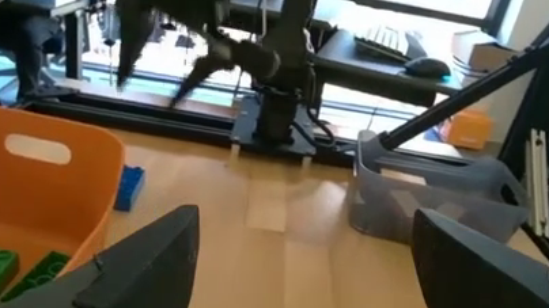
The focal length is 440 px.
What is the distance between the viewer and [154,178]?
0.537 metres

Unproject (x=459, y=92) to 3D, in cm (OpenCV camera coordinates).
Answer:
(26.0, -8.6, 62.0)

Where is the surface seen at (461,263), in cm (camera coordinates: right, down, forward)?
(3.5, 2.1, 8.3)

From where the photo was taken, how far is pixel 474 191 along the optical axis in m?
0.600

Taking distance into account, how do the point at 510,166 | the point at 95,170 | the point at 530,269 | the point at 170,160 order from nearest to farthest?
the point at 530,269 → the point at 95,170 → the point at 170,160 → the point at 510,166

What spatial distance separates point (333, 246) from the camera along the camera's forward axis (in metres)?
0.481

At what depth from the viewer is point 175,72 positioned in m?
3.147

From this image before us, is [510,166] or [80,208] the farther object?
[510,166]

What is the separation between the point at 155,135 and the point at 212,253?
0.875 feet

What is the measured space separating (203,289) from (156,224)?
31.6cm

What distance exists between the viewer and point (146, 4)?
0.384m

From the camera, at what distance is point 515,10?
2829 millimetres

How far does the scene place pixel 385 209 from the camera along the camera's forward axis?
49.8cm

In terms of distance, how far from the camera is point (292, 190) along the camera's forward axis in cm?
56.9

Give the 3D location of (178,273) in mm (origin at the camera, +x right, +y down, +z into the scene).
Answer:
(-20, 24, 89)

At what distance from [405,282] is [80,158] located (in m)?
0.333

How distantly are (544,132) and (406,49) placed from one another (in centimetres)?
55.7

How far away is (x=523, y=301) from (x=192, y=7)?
0.359 meters

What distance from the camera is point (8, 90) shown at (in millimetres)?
2539

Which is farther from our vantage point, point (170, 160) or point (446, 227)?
point (170, 160)

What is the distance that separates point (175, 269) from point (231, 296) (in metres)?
0.318

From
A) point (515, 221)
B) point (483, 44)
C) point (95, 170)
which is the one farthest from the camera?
point (483, 44)

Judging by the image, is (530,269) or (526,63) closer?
(530,269)
